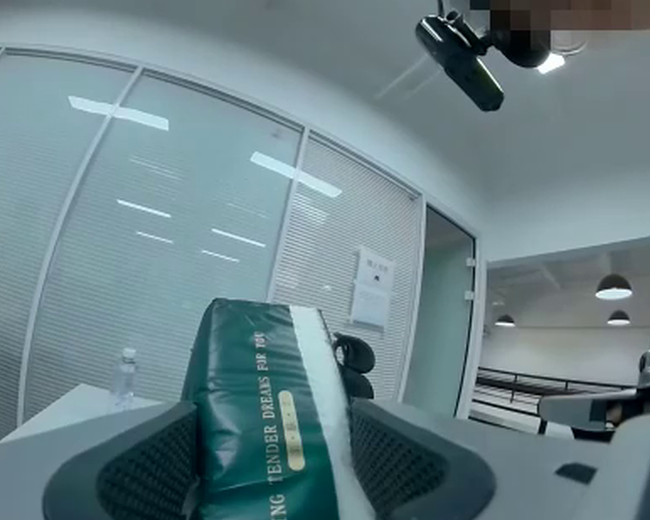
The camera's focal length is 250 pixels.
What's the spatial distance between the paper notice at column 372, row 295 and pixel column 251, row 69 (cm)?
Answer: My estimate is 171.5 centimeters.
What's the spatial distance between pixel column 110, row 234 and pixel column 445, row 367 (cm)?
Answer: My estimate is 268.9 centimeters.
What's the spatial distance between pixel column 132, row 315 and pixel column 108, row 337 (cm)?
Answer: My estimate is 15.2 centimeters.
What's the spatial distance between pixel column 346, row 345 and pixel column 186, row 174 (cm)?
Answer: My estimate is 116.6 centimeters.
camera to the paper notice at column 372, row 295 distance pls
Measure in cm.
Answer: It's roughly 164.5 centimeters from the lens.
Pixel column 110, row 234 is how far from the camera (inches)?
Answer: About 36.1 inches from the camera.
